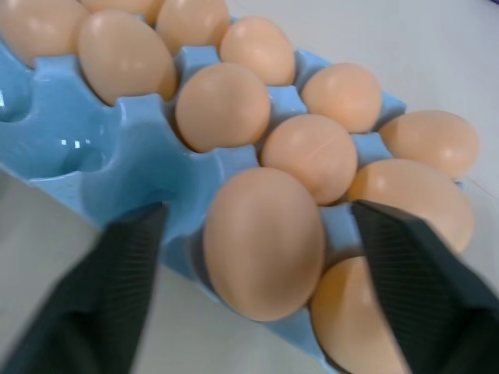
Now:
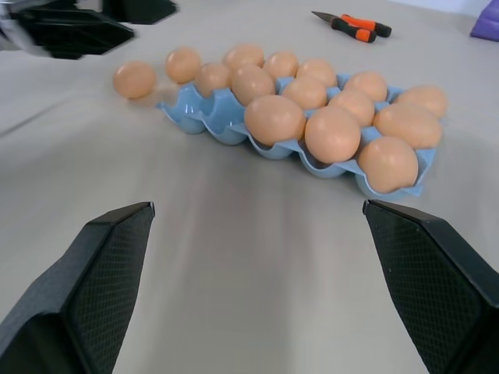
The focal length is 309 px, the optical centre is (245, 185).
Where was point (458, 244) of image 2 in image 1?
on the gripper
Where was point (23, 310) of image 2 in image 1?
on the gripper
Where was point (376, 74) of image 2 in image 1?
[365, 73]
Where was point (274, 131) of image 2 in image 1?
hidden
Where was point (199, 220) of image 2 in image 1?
out of view
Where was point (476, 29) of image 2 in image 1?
out of view
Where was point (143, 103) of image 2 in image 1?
out of view
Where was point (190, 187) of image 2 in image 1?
out of view
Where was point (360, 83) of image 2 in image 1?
[335, 89]
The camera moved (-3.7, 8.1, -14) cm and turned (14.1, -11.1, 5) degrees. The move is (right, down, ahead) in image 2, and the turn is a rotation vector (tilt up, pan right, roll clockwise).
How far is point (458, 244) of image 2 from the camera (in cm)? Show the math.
Match in image 1: it moves with the camera, so can't triangulate
Depth ≈ 6.7 cm
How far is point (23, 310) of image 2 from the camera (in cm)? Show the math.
Match in image 1: it moves with the camera, so can't triangulate
Depth ≈ 5.5 cm
